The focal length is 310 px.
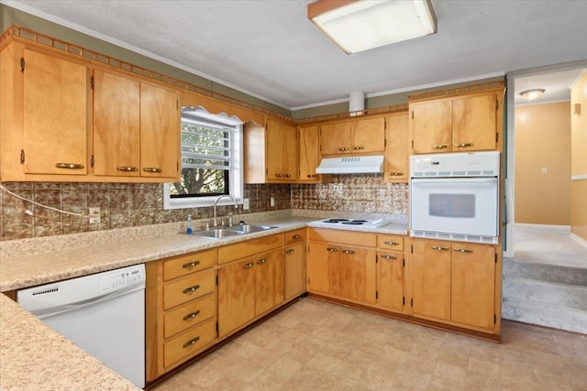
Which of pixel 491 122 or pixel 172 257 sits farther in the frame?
pixel 491 122

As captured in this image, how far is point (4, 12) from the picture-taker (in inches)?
76.4

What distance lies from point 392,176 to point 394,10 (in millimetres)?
1866

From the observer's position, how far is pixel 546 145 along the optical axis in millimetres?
5973

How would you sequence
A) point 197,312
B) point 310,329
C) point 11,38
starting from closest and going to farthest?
point 11,38, point 197,312, point 310,329

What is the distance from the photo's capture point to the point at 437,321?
2.92m

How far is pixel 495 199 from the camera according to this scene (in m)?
2.61

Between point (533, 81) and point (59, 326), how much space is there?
20.0ft

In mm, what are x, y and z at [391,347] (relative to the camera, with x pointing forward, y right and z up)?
(2596, 828, -1290)

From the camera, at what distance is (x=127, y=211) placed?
249 centimetres

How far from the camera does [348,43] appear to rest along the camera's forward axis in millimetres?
2277

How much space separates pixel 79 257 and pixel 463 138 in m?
3.14

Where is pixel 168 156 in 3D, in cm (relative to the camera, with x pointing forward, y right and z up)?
(246, -100, 32)

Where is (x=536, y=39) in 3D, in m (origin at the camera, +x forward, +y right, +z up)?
(2.49, 1.97, 1.27)

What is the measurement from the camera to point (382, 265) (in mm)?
3164

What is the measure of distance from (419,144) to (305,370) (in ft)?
7.33

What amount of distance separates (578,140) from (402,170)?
340 centimetres

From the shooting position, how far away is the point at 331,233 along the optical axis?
3459 millimetres

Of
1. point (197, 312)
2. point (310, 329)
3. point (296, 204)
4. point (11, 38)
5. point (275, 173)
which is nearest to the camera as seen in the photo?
point (11, 38)

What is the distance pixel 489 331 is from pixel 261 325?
80.6 inches

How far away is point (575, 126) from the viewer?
15.6 ft

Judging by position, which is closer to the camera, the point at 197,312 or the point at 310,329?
the point at 197,312
